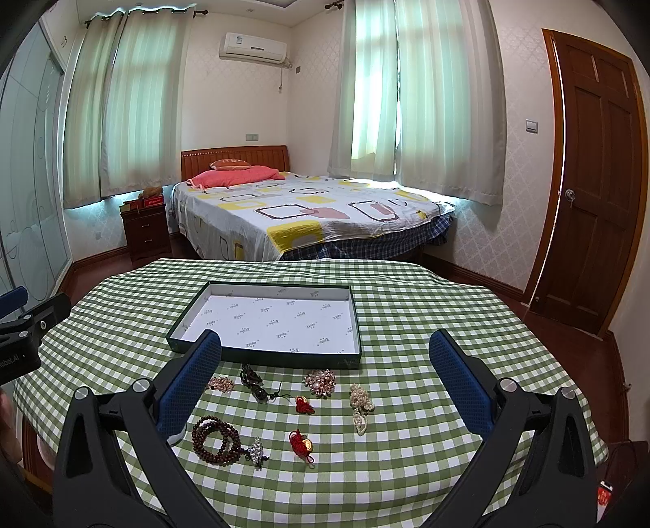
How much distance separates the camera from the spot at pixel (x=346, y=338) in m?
0.44m
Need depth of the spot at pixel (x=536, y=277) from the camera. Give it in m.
1.27m
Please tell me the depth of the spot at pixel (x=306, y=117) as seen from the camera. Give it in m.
2.61m
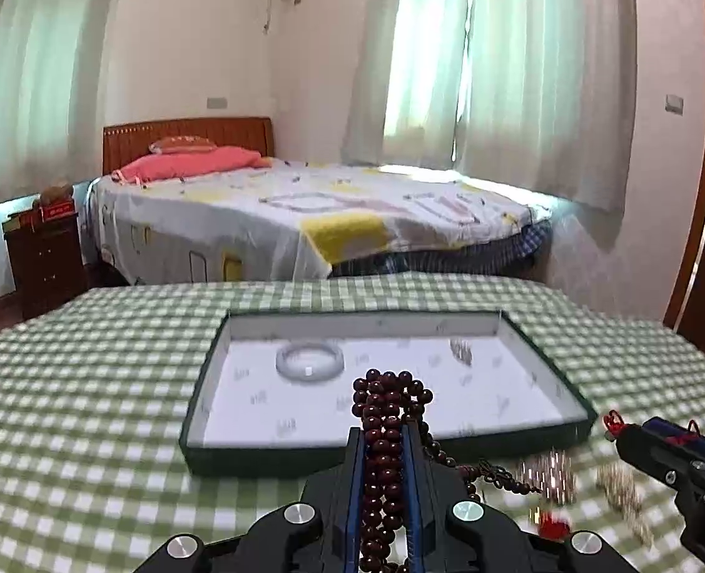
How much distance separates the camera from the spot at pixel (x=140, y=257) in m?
1.29m
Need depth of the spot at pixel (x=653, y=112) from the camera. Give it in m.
1.21m
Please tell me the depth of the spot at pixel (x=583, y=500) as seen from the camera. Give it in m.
0.22m
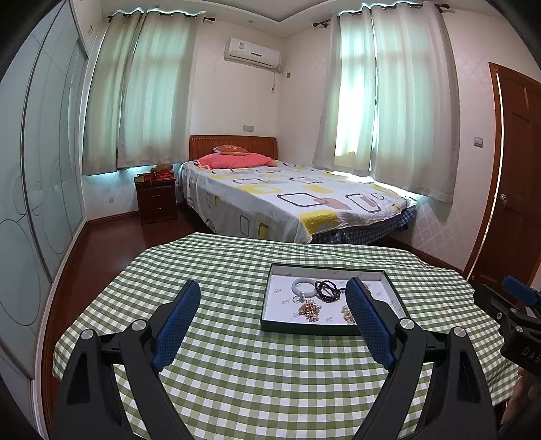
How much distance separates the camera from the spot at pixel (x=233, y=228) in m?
1.26m
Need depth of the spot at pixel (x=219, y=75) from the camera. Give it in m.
2.21m
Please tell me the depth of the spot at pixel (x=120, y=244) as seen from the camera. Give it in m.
1.55m
